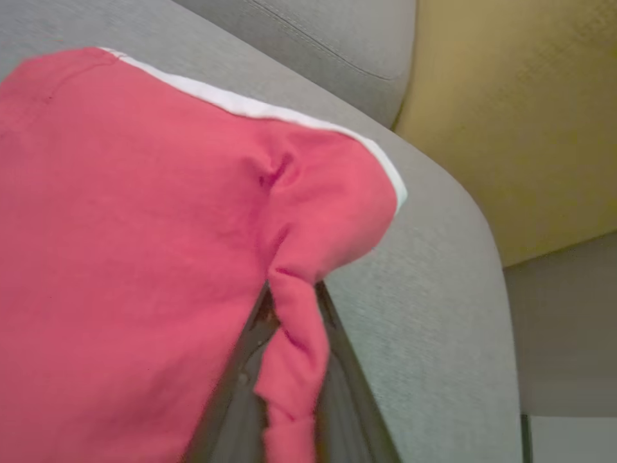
i need the depth for the spot at pixel (556, 164)
I need it in mm. A rough figure will do. Write numbers in words.
three hundred fifty-five millimetres
Distance of the spot at pixel (582, 357) from the lens? I need it in mm. A rough figure will do. Write numbers in words.
four hundred six millimetres
What's the straight distance from the spot at pixel (140, 136) over to the spot at pixel (429, 80)? I need it in mm. A rough figure will do. Write numbers in words.
three hundred seventy-four millimetres
